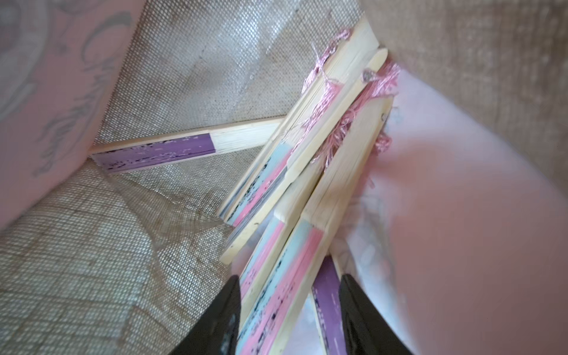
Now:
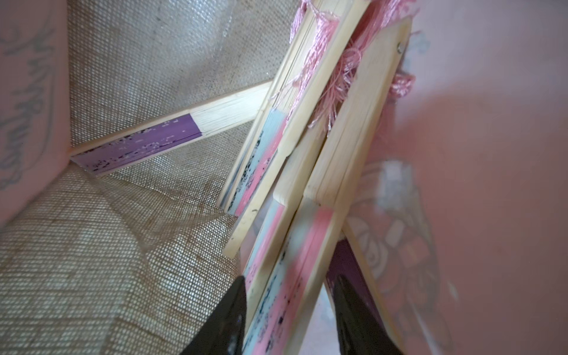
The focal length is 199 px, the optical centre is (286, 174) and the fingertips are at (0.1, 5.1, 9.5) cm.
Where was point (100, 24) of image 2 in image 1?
[152, 54]
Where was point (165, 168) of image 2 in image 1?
[174, 174]
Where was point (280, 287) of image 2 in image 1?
[274, 289]
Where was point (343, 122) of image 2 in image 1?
[337, 163]
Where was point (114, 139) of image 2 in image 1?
[137, 144]
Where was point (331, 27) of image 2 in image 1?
[336, 91]
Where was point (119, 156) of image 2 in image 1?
[137, 159]
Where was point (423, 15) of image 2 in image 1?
[401, 96]
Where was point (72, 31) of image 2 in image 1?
[127, 55]
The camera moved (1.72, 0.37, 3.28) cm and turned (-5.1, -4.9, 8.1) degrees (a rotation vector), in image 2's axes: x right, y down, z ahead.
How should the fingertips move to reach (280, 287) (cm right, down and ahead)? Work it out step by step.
Match in image 1: (274, 289)
Lens distortion: small
Corrected for the turn = (274, 289) rotated by (5.1, 4.9, -8.1) degrees = (306, 266)
Shift in x = 306 - 280 = 26 px
Pixels from centre = 306 - 286 = 20 px
Depth = (focal length * move right - pixels from centre * move ahead) / shift = (199 * 1.72 - 20 * 3.28) / 26 = (342.28 - 65.6) / 26 = 276.68 / 26 = 10.6 cm
Right of the camera ~ -0.3 cm
Down from the camera ~ 5.6 cm
From the fingertips = (right, down, depth) - fingertips = (-0.3, 5.6, 10.6) - (0.1, 5.1, 9.5) = (-0.4, 0.5, 1.1) cm
Would the fingertips close on that exact spot? maybe
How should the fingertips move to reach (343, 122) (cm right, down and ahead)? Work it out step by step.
Match in image 1: (337, 163)
Lens distortion: small, but non-square pixels can throw off triangulation
Depth ~ 11.0 cm
Right of the camera ~ 3.1 cm
Down from the camera ~ -2.7 cm
From the fingertips = (right, down, depth) - fingertips = (3.1, -2.7, 11.0) - (0.1, 5.1, 9.5) = (3.0, -7.8, 1.5) cm
Would the fingertips close on that exact spot? no
